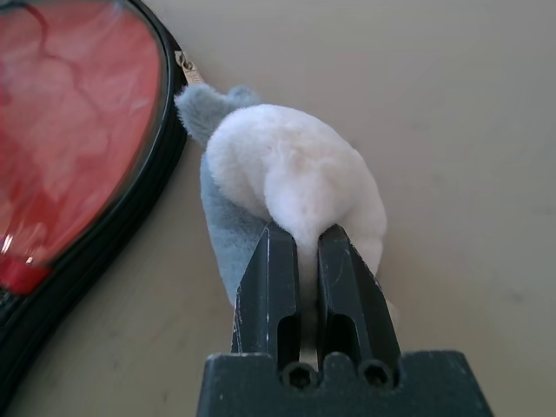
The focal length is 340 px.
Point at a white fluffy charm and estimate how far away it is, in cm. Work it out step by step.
Pixel: (274, 164)
Opposite edges: (207, 223), (374, 181)
Size in the image = sqrt((374 - 207)^2 + (223 - 181)^2) = 172 px
True size ≈ 6.2 cm
Distance from the camera = focal length * true size / size in the image = 340 * 6.2 / 172 = 12.3 cm
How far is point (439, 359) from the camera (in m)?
0.06
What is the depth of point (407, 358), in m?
0.06
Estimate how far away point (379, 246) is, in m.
0.12
